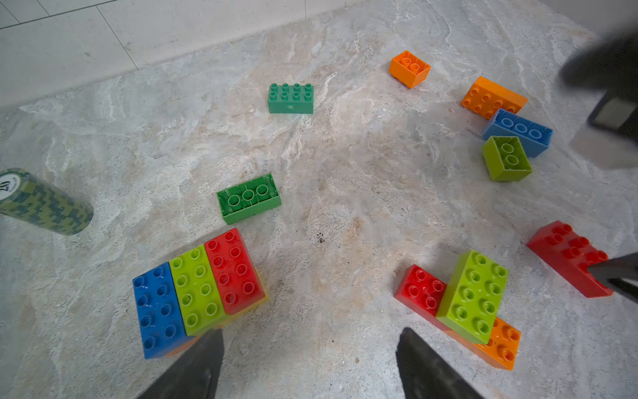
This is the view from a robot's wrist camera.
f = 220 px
Looking at the picture, what's the actual width of the blue-lime-red block located at 162,330, in mm? Answer in a sentence.
=> The estimated width of the blue-lime-red block located at 162,330 is 31 millimetres.
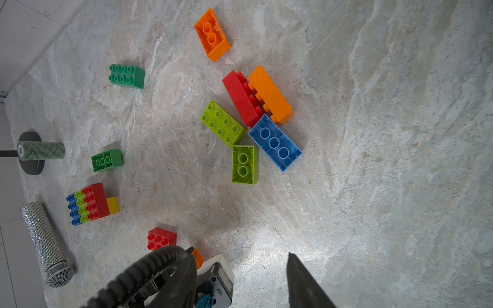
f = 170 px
Looking at the picture, what's the actual width of the orange lego brick located at 208,27, in mm? Answer in a sentence.
=> The estimated width of the orange lego brick located at 208,27 is 35 millimetres.
